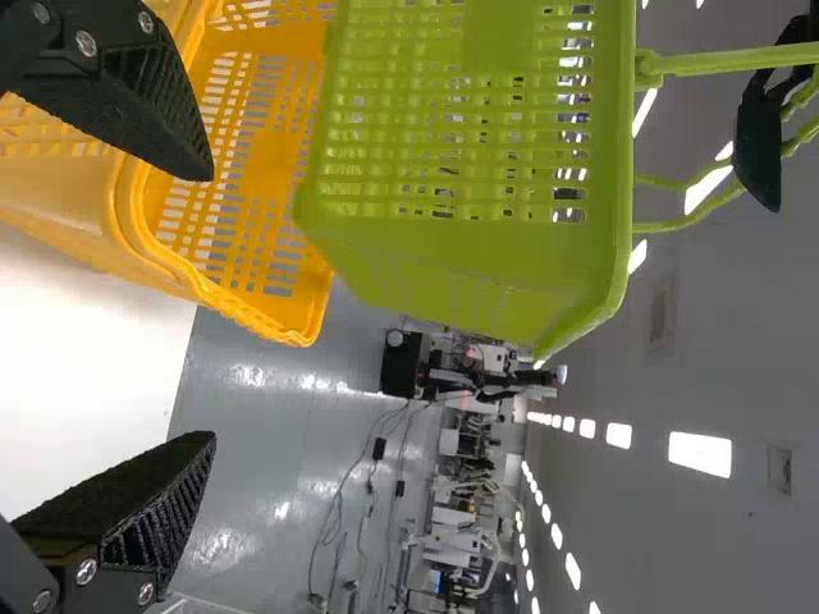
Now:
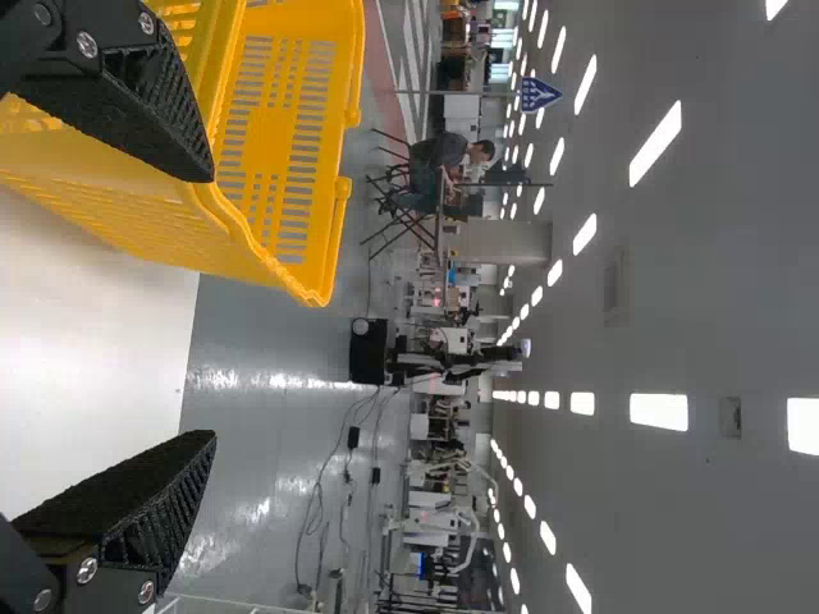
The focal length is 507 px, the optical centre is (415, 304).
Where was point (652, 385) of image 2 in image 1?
[694, 425]
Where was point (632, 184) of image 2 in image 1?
[687, 213]
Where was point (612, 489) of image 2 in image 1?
[644, 529]
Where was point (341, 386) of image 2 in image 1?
[370, 396]
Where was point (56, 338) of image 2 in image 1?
[24, 361]
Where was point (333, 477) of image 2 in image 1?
[355, 488]
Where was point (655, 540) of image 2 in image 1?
[687, 591]
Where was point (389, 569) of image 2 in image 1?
[406, 585]
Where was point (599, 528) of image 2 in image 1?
[627, 569]
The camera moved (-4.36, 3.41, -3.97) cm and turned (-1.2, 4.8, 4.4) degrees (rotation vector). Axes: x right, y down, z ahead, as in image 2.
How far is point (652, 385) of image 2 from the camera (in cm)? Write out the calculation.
Match in image 1: (694, 425)
Lens distortion: small
Corrected for the turn = (694, 425) rotated by (1.2, -4.8, -4.4) degrees = (648, 390)
Shift in y = 390 - 385 = 5 px, too small to triangulate
Estimated depth ~ 442.8 cm
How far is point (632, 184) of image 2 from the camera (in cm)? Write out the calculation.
Match in image 1: (687, 213)
Lens distortion: small
Corrected for the turn = (687, 213) rotated by (1.2, -4.8, -4.4) degrees = (628, 187)
Shift in x = 628 - 632 = -4 px, too small to triangulate
Estimated depth ~ 510.8 cm
